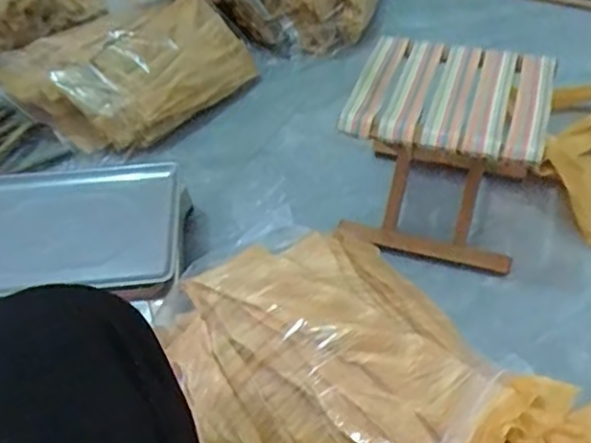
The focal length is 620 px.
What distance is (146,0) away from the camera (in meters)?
1.173

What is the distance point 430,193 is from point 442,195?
22 millimetres

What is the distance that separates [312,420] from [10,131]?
87.5 centimetres

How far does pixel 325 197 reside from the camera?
1108mm

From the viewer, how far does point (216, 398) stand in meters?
0.655

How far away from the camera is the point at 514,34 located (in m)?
1.446

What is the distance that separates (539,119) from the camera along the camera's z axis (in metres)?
0.815

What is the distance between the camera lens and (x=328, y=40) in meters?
1.371

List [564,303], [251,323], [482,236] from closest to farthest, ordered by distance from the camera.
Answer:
[251,323] → [564,303] → [482,236]

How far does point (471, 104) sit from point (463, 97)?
1.8cm

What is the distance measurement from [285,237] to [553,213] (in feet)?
1.625

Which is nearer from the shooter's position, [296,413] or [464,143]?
[296,413]

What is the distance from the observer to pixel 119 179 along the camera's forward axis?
1.003 meters

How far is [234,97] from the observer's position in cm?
127.9

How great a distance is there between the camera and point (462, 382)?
585 millimetres

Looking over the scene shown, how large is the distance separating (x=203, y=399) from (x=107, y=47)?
2.596 ft

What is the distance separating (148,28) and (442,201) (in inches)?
25.98

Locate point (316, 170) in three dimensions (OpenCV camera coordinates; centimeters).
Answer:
(3.7, -9.2, 111.4)

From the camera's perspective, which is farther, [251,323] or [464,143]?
[464,143]

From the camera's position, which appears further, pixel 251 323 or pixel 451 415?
pixel 251 323

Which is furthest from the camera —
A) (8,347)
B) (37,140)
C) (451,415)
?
(37,140)

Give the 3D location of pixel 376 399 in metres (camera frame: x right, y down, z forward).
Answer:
(0.074, 0.163, 0.569)

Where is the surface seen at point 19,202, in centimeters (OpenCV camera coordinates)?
(-45.2, -3.1, 101.6)
